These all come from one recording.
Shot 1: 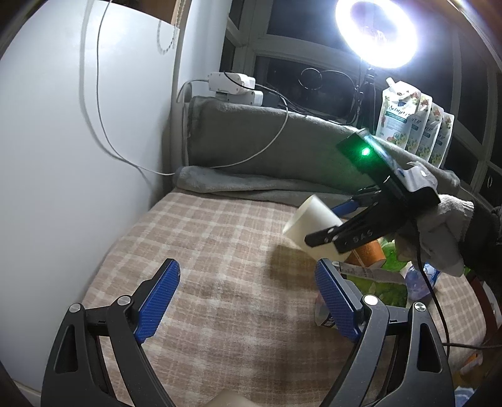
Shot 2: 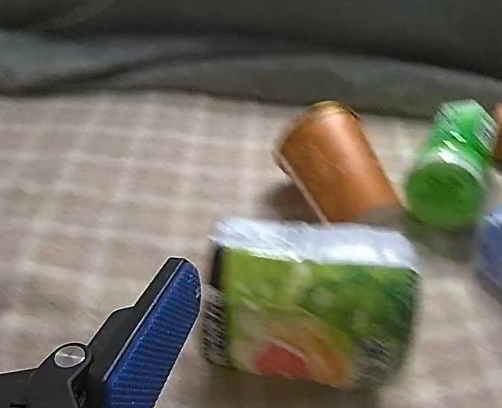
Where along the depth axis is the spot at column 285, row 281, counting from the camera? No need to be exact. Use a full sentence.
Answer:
From the lens, the spot at column 285, row 281 is about 0.19 m away.
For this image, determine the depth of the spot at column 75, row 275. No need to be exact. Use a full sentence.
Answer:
The estimated depth of the spot at column 75, row 275 from the camera is 0.27 m.
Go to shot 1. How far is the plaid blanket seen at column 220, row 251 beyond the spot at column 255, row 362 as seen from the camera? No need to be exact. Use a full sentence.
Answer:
Along the optical axis, the plaid blanket seen at column 220, row 251 is offset behind the spot at column 255, row 362 by 0.13 m.
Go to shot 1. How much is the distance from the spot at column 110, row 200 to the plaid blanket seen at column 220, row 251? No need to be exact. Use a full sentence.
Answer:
The distance of the spot at column 110, row 200 from the plaid blanket seen at column 220, row 251 is about 0.21 m.
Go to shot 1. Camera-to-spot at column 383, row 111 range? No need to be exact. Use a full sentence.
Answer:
Looking through the camera, the spot at column 383, row 111 is about 0.43 m away.
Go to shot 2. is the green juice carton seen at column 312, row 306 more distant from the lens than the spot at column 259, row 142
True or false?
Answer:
False.
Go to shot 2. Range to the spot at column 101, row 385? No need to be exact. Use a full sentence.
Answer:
The picture puts the spot at column 101, row 385 at a depth of 0.08 m.
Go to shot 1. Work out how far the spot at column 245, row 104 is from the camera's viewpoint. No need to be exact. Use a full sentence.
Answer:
The range from the camera to the spot at column 245, row 104 is 0.39 m.
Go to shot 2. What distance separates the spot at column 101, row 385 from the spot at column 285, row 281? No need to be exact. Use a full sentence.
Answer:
Between the spot at column 101, row 385 and the spot at column 285, row 281, the distance is 0.12 m.
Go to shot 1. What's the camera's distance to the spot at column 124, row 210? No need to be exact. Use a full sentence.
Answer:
Relative to the camera, the spot at column 124, row 210 sits at a depth of 0.32 m.
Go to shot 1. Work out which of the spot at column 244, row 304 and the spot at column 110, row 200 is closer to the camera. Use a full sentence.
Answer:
Of the spot at column 244, row 304 and the spot at column 110, row 200, the camera is closer to the spot at column 244, row 304.
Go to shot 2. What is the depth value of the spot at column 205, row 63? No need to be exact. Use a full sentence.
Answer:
The distance between the lens and the spot at column 205, row 63 is 0.42 m.
